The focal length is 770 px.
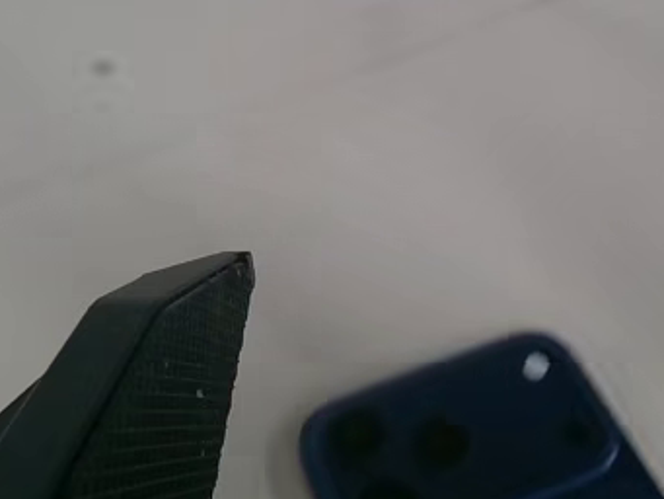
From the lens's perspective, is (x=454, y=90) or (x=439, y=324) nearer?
(x=439, y=324)

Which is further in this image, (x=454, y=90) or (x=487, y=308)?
(x=454, y=90)

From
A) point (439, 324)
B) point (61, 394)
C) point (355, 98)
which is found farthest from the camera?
point (355, 98)

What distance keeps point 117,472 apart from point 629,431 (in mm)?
149

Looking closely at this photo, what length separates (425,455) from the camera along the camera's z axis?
18.0 cm

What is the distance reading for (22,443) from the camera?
66mm

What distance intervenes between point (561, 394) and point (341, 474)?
0.057 m

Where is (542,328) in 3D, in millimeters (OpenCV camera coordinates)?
(56, 21, 202)

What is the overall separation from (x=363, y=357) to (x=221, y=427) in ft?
0.358

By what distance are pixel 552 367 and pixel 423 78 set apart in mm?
123

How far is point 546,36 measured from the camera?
285 mm

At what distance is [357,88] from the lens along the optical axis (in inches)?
10.60

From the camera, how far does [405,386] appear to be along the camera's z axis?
191mm

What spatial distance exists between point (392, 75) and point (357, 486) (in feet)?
0.496

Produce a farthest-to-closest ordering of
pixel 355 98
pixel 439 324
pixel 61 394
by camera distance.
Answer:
pixel 355 98 → pixel 439 324 → pixel 61 394

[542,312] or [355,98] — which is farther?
[355,98]

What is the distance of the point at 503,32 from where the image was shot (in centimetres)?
28.7

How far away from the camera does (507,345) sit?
196mm

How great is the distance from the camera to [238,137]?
255mm

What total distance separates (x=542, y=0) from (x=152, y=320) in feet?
0.875

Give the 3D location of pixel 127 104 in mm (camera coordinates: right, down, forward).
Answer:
(-67, -49, 267)

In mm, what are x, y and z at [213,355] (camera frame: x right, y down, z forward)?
(-13, 12, 91)

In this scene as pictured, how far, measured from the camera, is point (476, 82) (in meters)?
0.269
